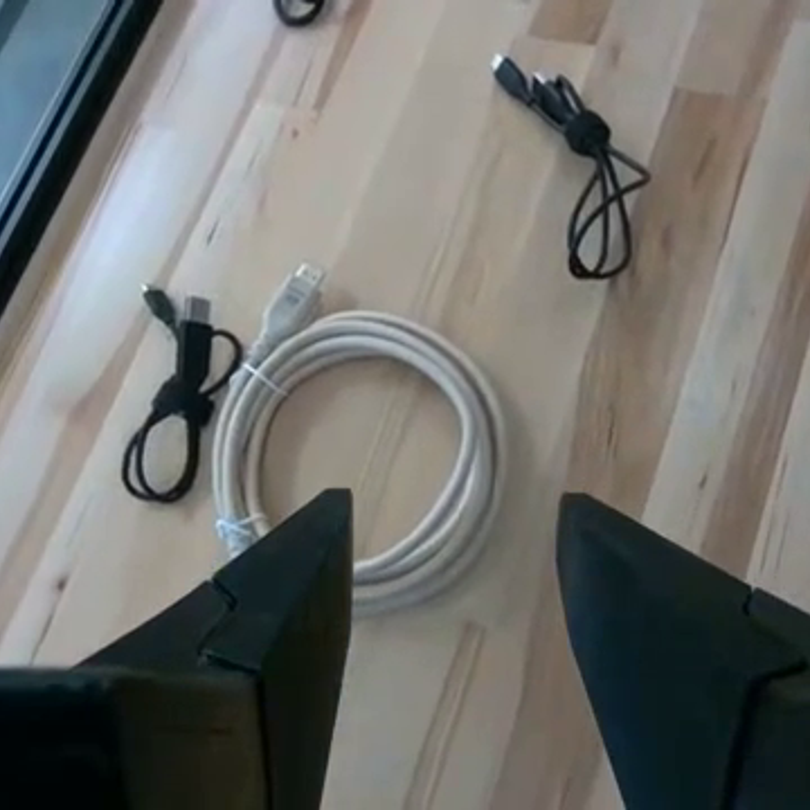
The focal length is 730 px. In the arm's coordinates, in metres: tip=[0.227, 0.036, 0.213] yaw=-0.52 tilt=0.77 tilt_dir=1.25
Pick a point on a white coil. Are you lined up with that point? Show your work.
White coil: pixel (365, 460)
Going straight down, the gripper lands at: (517, 657)
Offset right in the image ≈ -0.065 m
Offset up in the image ≈ 0.089 m
Image right, in the arm's axes = (cos(yaw), sin(yaw)) = (cos(-0.52), sin(-0.52)) = (0.868, -0.497)
Image up, in the arm's axes = (-sin(yaw), cos(yaw)) = (0.497, 0.868)
Move = offset right × image right + offset up × image up = -0.065 × (0.868, -0.497) + 0.089 × (0.497, 0.868) = (-0.012, 0.110) m
Target = tip + move = (0.227, 0.036) + (-0.012, 0.110) = (0.215, 0.146) m
Length of the move = √((-0.012)² + 0.110²) = 0.111 m
Lined up (within 0.02 m)? 0.111 ≥ 0.02, so no
